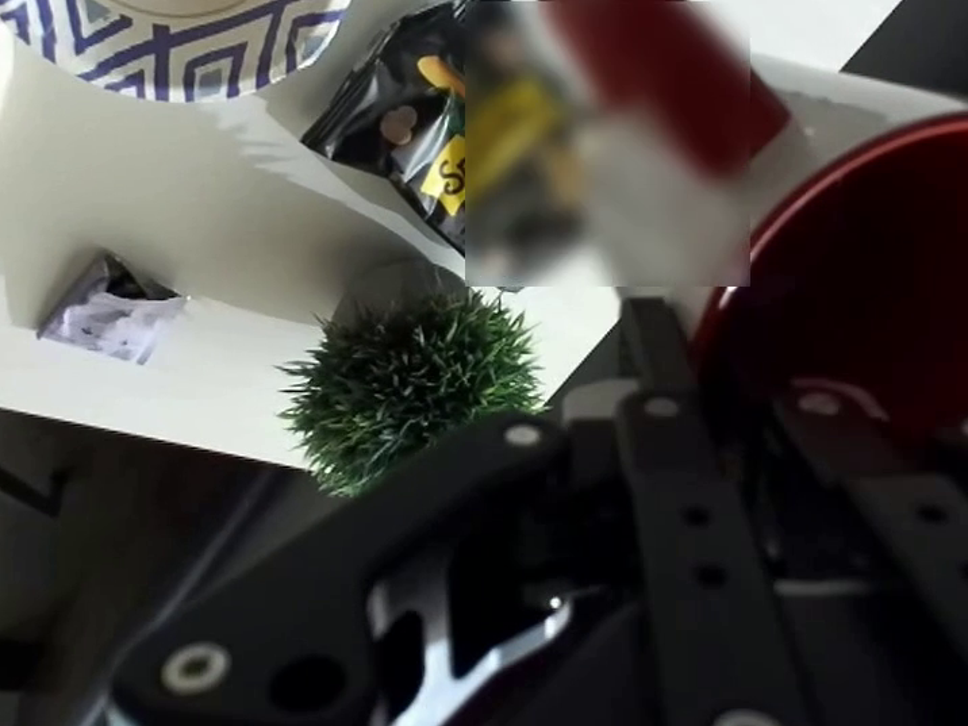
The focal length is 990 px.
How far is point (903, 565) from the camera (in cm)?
9.0
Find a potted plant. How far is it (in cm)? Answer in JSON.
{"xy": [415, 367], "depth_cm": 46.9}
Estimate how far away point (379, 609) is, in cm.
9.4
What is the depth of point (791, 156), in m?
0.153
